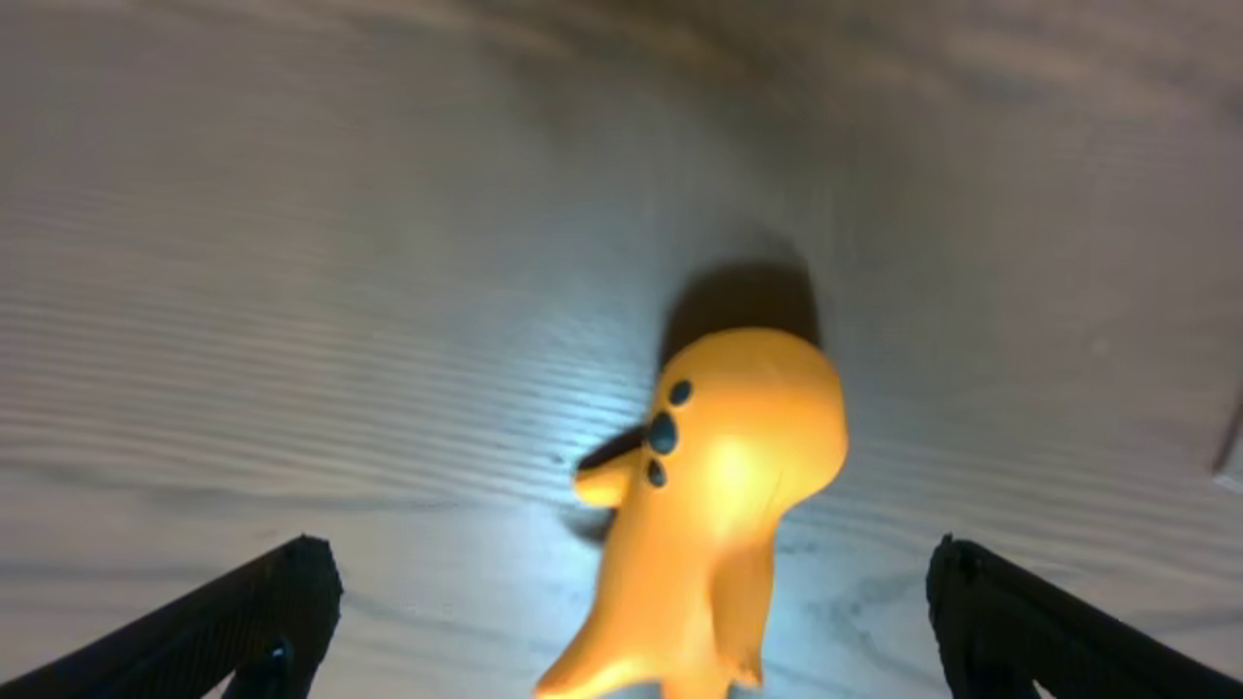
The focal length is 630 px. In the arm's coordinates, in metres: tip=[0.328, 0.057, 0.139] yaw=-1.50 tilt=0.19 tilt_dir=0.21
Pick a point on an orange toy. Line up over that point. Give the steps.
Orange toy: at (740, 455)
Spot straight below the gripper: (636, 334)
Gap right in the image ≈ 0.032 m
Gap up in the image ≈ -0.021 m
Image right, in the arm's axes = (cos(yaw), sin(yaw)) = (cos(-1.50), sin(-1.50)) = (0.071, -0.997)
Image up, in the arm's axes = (-sin(yaw), cos(yaw)) = (0.997, 0.071)
Move = gap right × image right + gap up × image up = 0.032 × (0.071, -0.997) + (-0.021) × (0.997, 0.071) = (-0.019, -0.033) m
New position = tip + move = (0.328, 0.057) + (-0.019, -0.033) = (0.309, 0.024) m
Distance to move = √((-0.019)² + (-0.033)²) = 0.038 m
Lined up before moving (within 0.02 m)? 0.038 ≥ 0.02, so no
